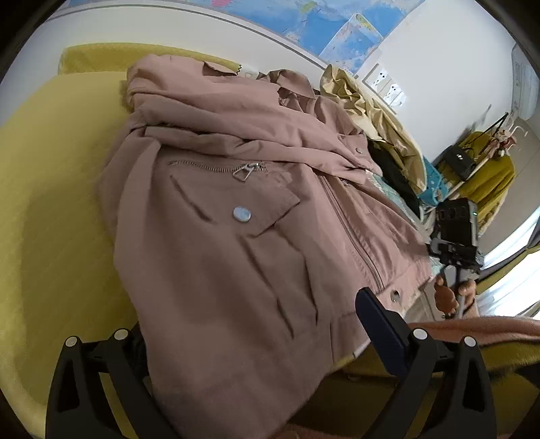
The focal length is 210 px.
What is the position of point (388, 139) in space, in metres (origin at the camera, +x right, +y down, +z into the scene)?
(0.336, -0.251, 0.475)

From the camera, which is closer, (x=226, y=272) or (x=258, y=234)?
(x=226, y=272)

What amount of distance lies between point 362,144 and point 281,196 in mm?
326

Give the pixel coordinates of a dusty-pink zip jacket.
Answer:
(236,203)

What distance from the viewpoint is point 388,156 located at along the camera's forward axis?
50.5 centimetres

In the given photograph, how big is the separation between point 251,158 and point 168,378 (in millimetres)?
208

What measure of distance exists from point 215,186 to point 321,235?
0.333ft

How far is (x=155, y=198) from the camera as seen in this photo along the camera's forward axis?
0.455 feet

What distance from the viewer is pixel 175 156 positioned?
0.171 m

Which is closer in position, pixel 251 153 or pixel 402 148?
pixel 251 153

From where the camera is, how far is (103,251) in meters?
0.105

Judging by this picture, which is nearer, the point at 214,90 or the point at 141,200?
the point at 141,200

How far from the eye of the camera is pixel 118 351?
0.051 meters

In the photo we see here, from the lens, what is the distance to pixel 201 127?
186 mm

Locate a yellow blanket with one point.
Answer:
[51, 203]

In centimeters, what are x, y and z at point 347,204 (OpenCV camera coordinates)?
(9.9, -3.2, 25.0)

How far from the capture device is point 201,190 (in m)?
0.163

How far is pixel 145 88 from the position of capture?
16.9 centimetres

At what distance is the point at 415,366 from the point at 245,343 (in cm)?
9.0
